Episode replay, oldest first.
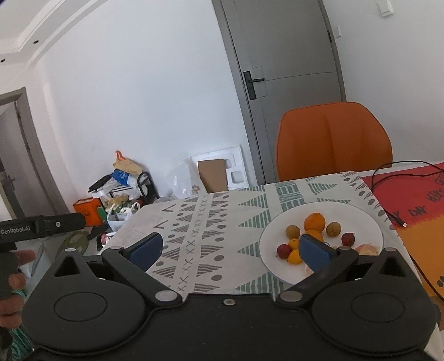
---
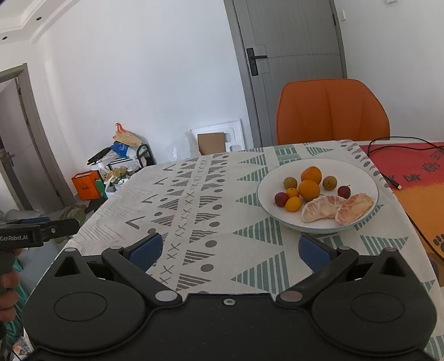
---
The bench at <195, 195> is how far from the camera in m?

0.45

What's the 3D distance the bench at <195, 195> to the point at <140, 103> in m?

1.70

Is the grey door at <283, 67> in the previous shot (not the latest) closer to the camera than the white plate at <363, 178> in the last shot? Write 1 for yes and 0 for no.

0

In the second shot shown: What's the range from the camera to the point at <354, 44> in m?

1.05

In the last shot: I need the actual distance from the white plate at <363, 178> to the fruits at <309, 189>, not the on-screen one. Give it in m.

0.11

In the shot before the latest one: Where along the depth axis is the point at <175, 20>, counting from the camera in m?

1.38

